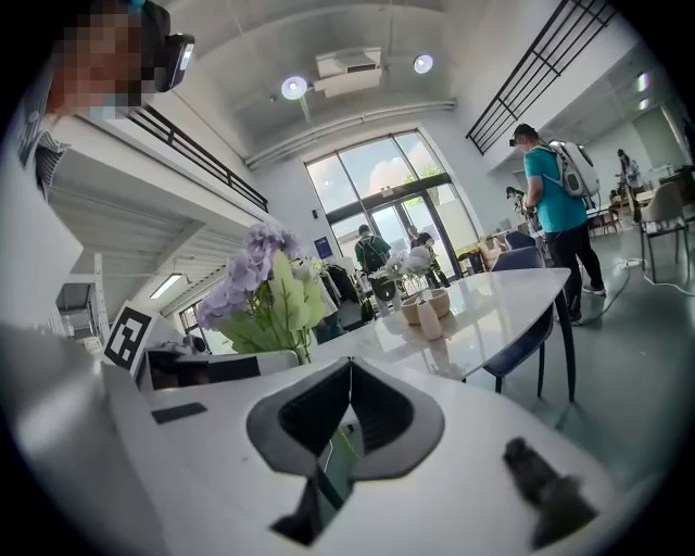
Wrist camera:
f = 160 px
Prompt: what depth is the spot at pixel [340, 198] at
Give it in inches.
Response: 136.4 in

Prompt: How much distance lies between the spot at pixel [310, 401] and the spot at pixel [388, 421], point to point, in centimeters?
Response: 4.0 cm

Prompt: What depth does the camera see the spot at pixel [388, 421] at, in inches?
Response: 2.6 in

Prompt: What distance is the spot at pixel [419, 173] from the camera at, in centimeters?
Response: 345.4 cm

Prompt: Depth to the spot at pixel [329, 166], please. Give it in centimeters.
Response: 343.1 cm

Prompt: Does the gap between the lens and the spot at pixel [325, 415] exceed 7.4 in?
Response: No

